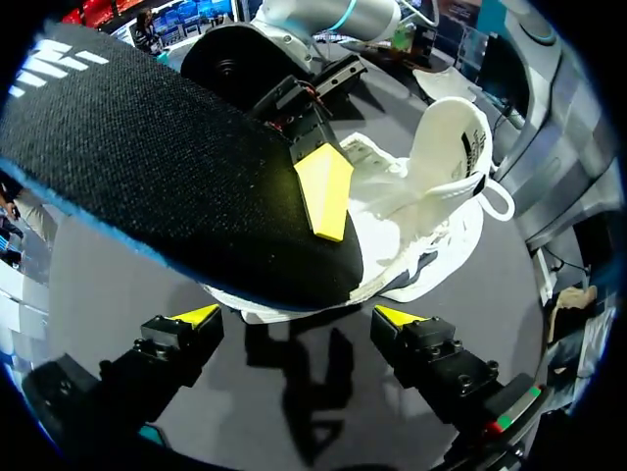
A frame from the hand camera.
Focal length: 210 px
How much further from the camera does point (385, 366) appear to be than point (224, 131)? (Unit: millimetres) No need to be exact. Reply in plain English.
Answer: Around 104 millimeters, I think.
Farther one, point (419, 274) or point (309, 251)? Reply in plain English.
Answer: Farther: point (419, 274)
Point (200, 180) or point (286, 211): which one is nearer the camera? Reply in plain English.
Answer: Point (200, 180) is closer.
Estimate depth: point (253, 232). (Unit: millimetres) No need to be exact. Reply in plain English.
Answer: Somewhere near 58 millimeters.
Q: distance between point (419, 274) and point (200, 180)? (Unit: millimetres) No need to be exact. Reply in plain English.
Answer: 169 millimeters or so.
